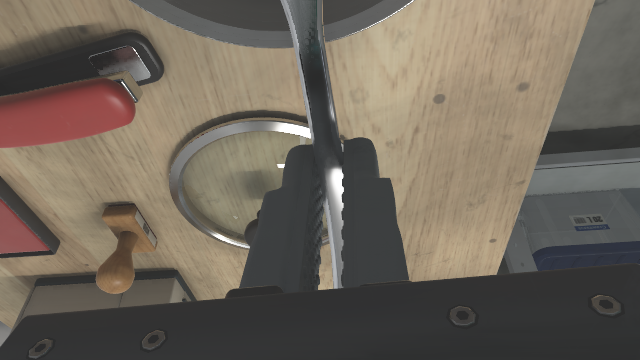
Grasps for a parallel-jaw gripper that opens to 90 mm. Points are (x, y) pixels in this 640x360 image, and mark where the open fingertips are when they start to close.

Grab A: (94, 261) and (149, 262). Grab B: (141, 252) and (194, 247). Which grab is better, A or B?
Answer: A

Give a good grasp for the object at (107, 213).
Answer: [[96, 263], [147, 259]]

